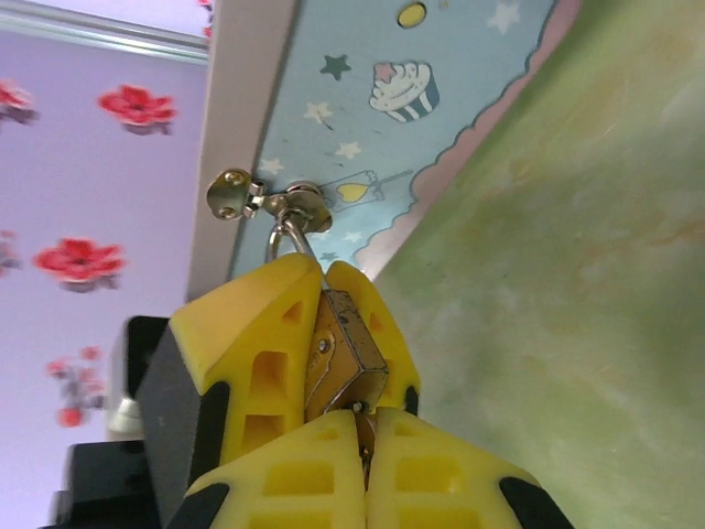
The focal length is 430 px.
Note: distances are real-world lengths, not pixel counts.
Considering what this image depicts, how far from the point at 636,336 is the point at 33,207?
30.83 inches

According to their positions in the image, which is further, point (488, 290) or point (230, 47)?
point (488, 290)

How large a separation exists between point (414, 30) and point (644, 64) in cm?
5.6

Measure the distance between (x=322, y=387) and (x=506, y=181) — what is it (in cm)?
9.3

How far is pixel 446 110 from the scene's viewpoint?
13.0cm

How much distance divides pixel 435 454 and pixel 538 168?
96mm

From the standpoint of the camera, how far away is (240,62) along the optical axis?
0.100 meters

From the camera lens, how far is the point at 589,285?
0.115 metres

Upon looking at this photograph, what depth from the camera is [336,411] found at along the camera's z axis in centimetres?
8.6

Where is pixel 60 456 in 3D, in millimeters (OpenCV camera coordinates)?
(-426, 276, 611)

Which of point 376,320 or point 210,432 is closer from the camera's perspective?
point 210,432

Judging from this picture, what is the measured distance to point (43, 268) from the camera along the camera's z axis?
63.8 centimetres

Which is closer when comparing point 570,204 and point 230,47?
point 230,47

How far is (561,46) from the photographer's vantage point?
0.123 meters

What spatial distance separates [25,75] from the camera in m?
0.665

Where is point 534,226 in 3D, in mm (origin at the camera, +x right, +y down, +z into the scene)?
(55, -12, 132)

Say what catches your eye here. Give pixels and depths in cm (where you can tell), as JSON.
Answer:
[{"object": "key", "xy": [361, 429]}, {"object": "padlock", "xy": [349, 354], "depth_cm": 9.1}]

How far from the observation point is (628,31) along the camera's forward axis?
10.5cm
